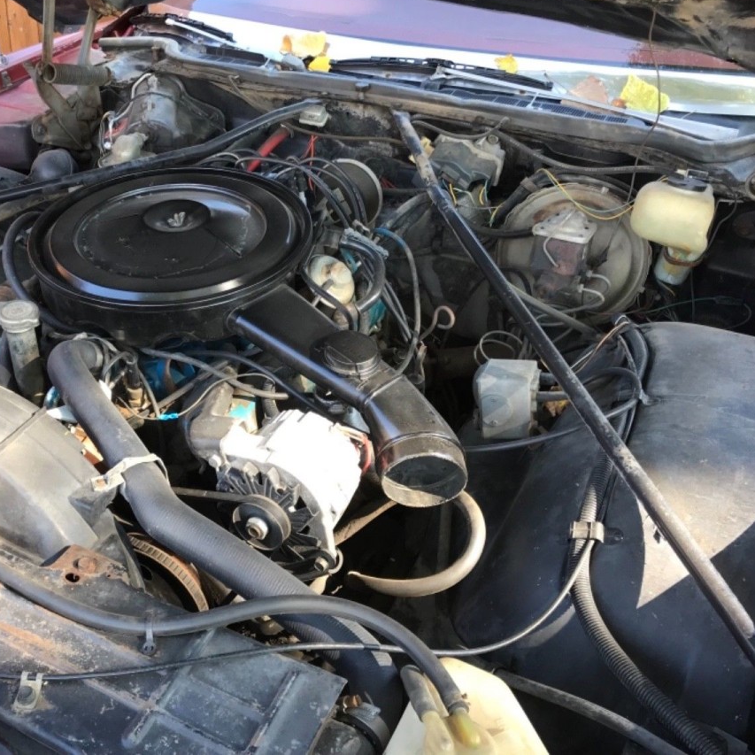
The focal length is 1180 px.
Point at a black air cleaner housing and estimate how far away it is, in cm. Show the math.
Location: (167, 251)
Opposite edges: (35, 273), (309, 228)
Apparent size = sqrt((309 - 35)^2 + (273 - 228)^2) = 278 px
True size: about 33.8 cm
Depth = focal length * true size / apparent size = 1180 * 33.8 / 278 = 143.5 cm
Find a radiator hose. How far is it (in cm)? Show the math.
Location: (206, 531)
Opposite edges: (50, 372), (397, 716)
Apparent size = sqrt((397 - 50)^2 + (716 - 372)^2) = 489 px
True size: about 49.3 cm
Depth = focal length * true size / apparent size = 1180 * 49.3 / 489 = 119.0 cm
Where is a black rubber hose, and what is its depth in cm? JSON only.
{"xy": [82, 611], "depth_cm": 112.9}
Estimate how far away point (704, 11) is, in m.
1.266
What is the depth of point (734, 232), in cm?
158.0
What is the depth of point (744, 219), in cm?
155.9
